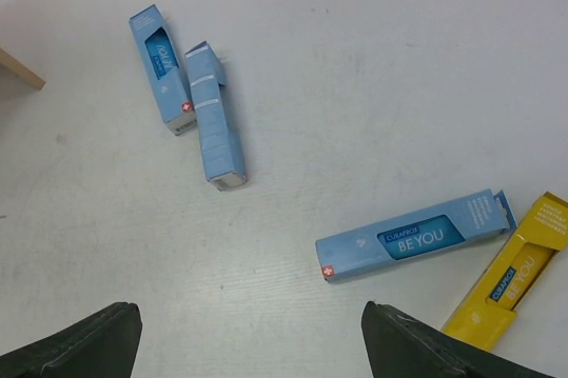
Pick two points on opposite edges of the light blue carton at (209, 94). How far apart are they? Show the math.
Actual size ≈ 16.6 cm
Endpoints: (199, 44), (228, 187)
Size in pixels = √((228 − 199)² + (187 − 44)²) = 146 px
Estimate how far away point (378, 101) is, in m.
0.429
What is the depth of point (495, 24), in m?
0.410
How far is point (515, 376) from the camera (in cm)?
7.8
